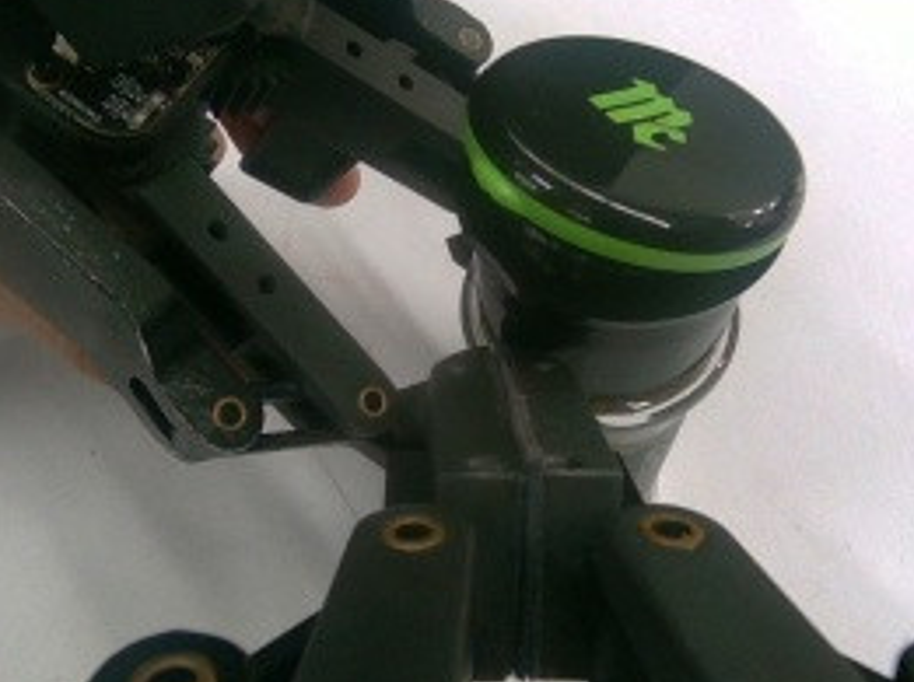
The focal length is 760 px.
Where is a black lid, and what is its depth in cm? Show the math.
Pixel: (632, 152)
Opposite edges: (473, 90), (792, 218)
Apparent span = sqrt((792 - 473)^2 + (218 - 90)^2) = 344 px
Physical span ≈ 4.0 cm
Depth = focal length * physical span / apparent span = 760 * 4.0 / 344 = 8.8 cm
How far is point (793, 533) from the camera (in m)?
0.174
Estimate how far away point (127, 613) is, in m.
0.176
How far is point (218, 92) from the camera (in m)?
0.126
